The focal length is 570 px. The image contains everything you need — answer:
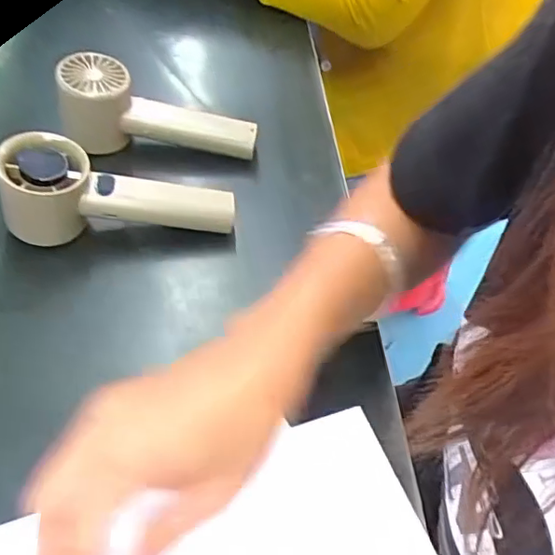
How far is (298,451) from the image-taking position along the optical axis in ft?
1.088

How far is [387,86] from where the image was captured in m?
0.670

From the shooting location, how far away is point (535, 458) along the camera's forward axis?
0.211 meters

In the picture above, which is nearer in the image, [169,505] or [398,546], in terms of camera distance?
[169,505]

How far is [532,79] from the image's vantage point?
0.824 ft

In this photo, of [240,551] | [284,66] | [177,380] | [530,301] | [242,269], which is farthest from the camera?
[284,66]

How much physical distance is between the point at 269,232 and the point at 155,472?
28.2 centimetres

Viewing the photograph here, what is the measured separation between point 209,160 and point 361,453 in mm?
265

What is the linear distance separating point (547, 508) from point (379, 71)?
0.548m

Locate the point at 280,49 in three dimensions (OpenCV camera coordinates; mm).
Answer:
(3, -256, 639)

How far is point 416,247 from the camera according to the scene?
331 mm

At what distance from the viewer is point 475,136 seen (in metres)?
0.285

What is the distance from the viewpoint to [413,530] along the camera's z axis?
310mm

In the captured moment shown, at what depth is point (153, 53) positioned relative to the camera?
60.8cm

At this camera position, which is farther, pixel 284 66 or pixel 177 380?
pixel 284 66

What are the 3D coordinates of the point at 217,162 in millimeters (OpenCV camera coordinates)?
(-50, -95, 471)

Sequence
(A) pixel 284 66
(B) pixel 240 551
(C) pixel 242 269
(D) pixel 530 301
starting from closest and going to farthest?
(D) pixel 530 301
(B) pixel 240 551
(C) pixel 242 269
(A) pixel 284 66

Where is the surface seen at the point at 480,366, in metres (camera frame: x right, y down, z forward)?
(0.080, 0.035, 0.222)

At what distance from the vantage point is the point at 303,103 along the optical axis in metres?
0.716

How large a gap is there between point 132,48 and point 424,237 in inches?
16.73

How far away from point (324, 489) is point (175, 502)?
123mm

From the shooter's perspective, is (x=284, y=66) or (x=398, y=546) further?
(x=284, y=66)

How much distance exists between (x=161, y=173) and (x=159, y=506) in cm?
31.4
